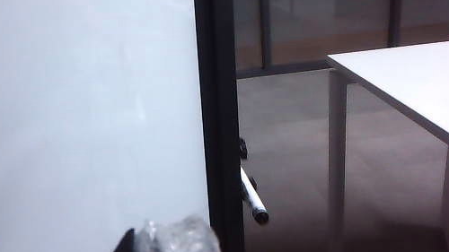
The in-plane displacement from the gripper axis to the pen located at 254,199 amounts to 8.6 cm right and 26.7 cm down.
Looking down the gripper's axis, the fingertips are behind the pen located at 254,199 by 24.9 cm.
